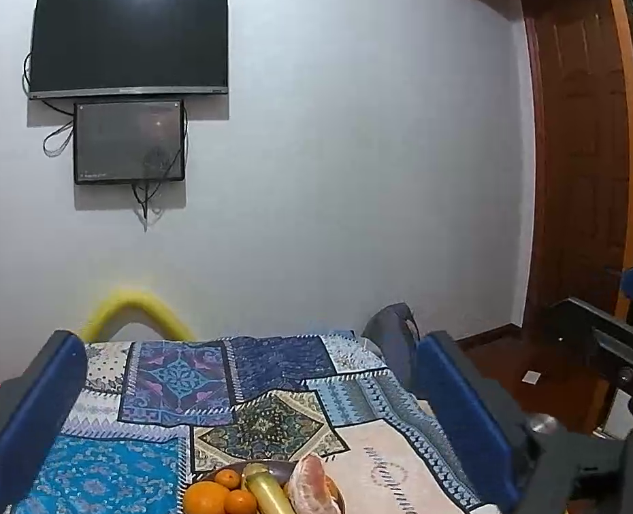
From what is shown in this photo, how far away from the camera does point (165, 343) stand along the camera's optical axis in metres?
0.845

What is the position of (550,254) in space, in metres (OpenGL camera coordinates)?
(1.296, -0.016, -2.049)

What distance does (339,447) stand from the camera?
0.605 m

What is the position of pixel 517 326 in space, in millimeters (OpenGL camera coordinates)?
(1226, -433, -2316)

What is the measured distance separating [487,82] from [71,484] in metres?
2.308

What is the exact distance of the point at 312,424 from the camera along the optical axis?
2.208 ft

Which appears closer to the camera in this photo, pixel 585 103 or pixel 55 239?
pixel 55 239

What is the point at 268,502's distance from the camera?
1.372 ft

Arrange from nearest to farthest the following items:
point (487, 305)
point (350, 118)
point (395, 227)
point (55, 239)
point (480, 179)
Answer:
1. point (55, 239)
2. point (350, 118)
3. point (395, 227)
4. point (480, 179)
5. point (487, 305)

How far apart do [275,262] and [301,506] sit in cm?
128.4

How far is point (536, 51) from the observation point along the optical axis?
6.221 feet

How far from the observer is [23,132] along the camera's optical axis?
116.6cm

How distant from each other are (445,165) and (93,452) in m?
1.840

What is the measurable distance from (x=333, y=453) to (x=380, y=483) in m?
0.096

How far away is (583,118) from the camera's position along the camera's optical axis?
1.726m

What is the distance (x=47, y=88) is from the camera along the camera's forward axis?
1.114m

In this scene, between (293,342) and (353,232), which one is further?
(353,232)

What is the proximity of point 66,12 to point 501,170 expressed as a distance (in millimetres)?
2162

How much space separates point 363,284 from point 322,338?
94.9 cm

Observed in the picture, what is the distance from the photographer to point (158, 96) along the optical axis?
1293 millimetres

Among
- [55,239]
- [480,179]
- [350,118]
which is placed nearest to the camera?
[55,239]

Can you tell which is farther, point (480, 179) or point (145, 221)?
point (480, 179)

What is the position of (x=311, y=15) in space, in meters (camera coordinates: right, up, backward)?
(0.007, 0.981, -1.512)
